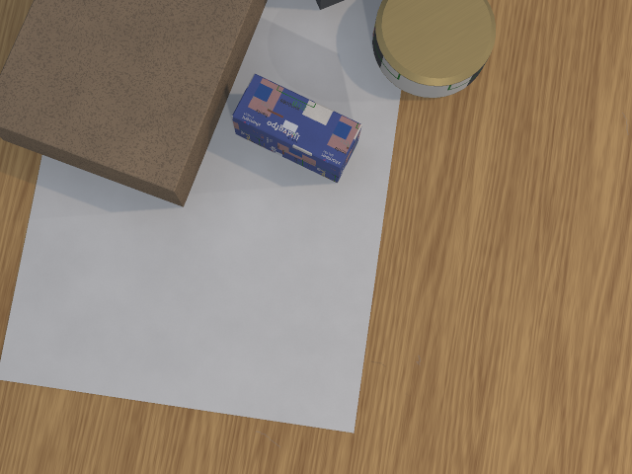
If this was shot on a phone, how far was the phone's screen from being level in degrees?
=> 10
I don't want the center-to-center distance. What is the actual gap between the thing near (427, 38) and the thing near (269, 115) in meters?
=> 0.049
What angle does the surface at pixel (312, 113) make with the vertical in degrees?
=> 90
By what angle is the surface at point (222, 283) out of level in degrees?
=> 0
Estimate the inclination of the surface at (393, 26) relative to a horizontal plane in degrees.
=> 0
